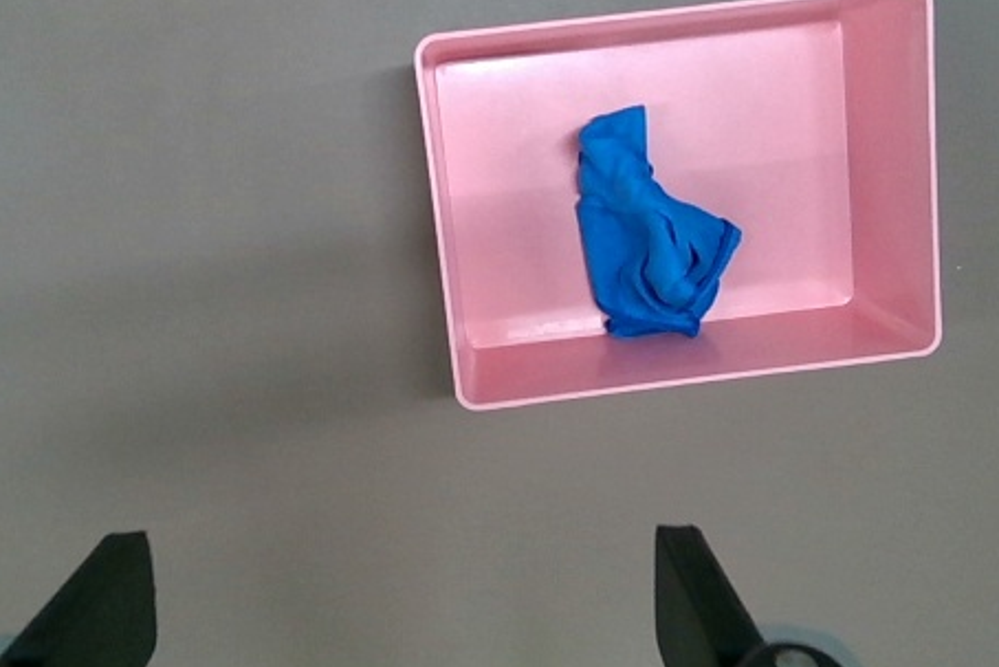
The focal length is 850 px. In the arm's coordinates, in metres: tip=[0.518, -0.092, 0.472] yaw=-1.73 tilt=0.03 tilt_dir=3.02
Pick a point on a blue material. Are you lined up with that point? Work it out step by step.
Blue material: pixel (659, 252)
Spot straight below the gripper: (437, 245)
Gap right in the picture: about 0.145 m
Gap up in the picture: about -0.010 m
Picture right, in the arm's axes = (cos(yaw), sin(yaw)) = (cos(-1.73), sin(-1.73)) = (-0.159, -0.987)
Picture up, in the arm's axes = (-sin(yaw), cos(yaw)) = (0.987, -0.159)
Move = gap right * picture right + gap up * picture up = 0.145 * (-0.159, -0.987) + (-0.010) * (0.987, -0.159) = (-0.033, -0.142) m
Target = tip + move = (0.518, -0.092) + (-0.033, -0.142) = (0.485, -0.234) m
Length of the move = sqrt((-0.033)^2 + (-0.142)^2) = 0.146 m
Lined up (within 0.02 m)? 0.146 >= 0.02, so no
